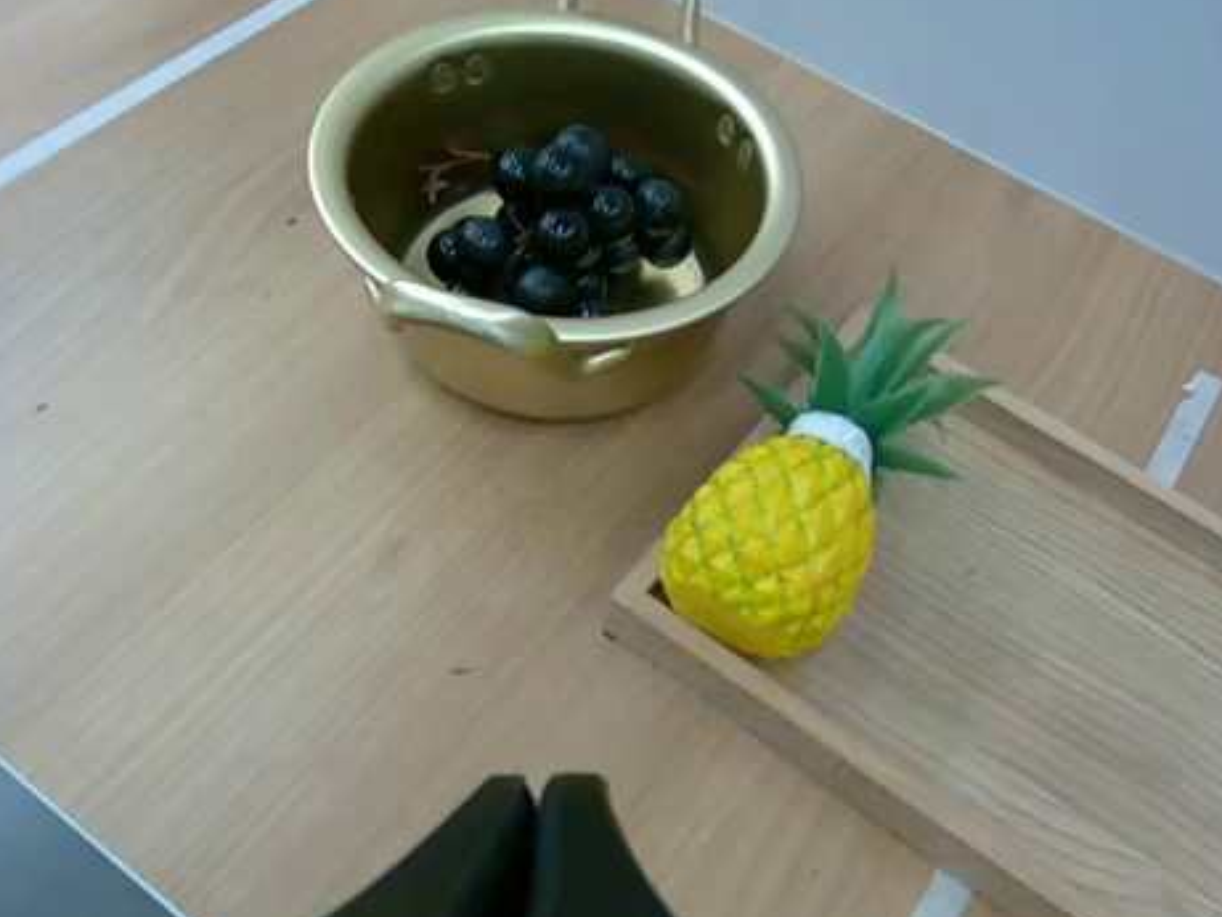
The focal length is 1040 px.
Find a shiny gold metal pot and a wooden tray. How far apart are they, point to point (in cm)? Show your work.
Shiny gold metal pot: at (406, 131), depth ≈ 38.4 cm
Wooden tray: at (1220, 780), depth ≈ 32.7 cm
Gap across the image ≈ 35.7 cm
Depth gap = 38.4 - 32.7 = 5.7 cm
Total distance = sqrt(gap across the image^2 + depth gap^2) = sqrt(35.7^2 + 5.7^2) = 36.2 cm
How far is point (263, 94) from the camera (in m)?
0.456
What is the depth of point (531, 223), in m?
0.378
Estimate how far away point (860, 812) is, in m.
0.317
